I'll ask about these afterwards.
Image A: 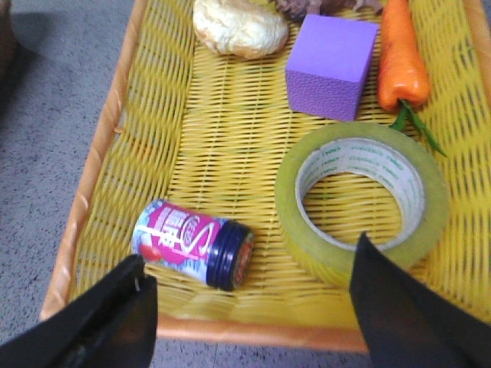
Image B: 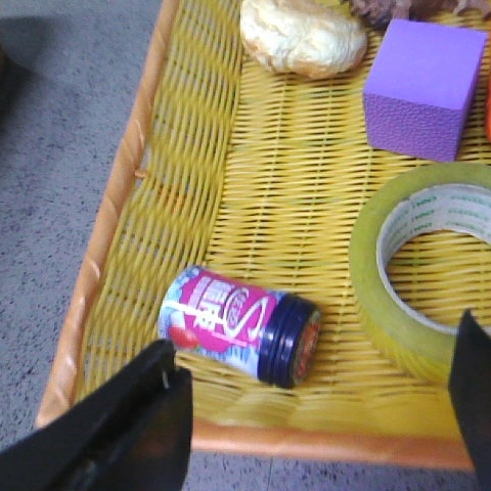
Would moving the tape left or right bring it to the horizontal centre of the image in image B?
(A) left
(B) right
(A)
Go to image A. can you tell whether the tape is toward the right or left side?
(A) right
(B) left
(A)
